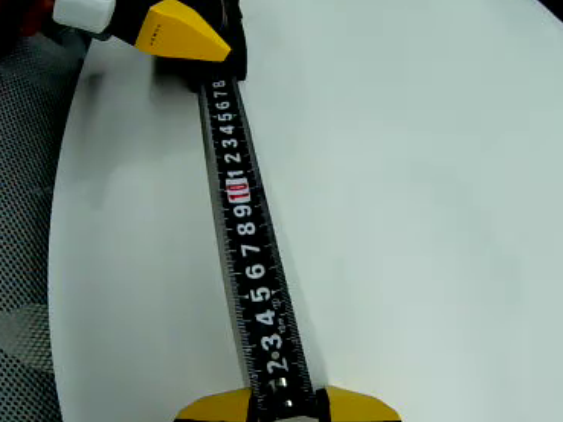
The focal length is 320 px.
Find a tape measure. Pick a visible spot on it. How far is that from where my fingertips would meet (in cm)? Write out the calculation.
Where the fingertips would meet: pixel (298, 374), depth ≈ 12.5 cm
Tape measure: pixel (260, 302), depth ≈ 12.1 cm
Ahead = object depth - fingertip depth = 12.1 - 12.5 = -0.4 cm
Right of the fingertips ≈ -1.5 cm
Down from the fingertips ≈ -3.3 cm
Distance = √(ahead² + right² + down²) = √((-0.4)² + (-1.5)² + (-3.3)²) = 3.6 cm
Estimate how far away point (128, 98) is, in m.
0.196
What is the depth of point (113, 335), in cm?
13.7
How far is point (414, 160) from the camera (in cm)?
16.3
